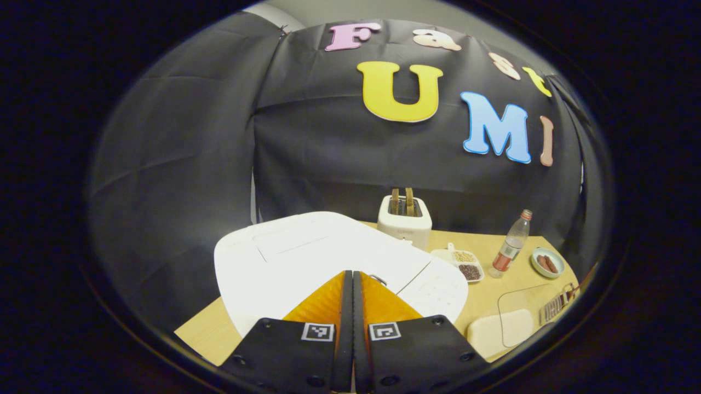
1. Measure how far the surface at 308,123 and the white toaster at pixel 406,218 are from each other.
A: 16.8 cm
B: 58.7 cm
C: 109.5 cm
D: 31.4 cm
B
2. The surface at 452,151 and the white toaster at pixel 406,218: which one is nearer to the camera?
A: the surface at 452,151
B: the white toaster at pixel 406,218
B
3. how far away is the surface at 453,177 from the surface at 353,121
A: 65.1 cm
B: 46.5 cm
B
